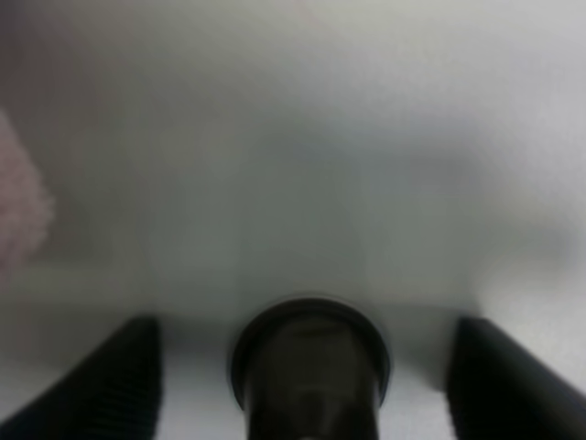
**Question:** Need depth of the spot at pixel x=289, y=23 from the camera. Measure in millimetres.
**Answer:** Estimated at 109 millimetres.

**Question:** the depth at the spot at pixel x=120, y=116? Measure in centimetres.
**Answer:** Estimated at 11.2 centimetres.

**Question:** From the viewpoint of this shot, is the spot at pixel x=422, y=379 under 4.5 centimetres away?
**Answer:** no

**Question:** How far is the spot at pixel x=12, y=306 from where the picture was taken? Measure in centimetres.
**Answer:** Depth: 11.9 centimetres.

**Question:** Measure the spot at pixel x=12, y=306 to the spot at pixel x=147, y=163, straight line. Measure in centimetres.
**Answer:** Roughly 4.2 centimetres.

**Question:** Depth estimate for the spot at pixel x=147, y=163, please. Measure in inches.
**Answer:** Close to 4.5 inches.

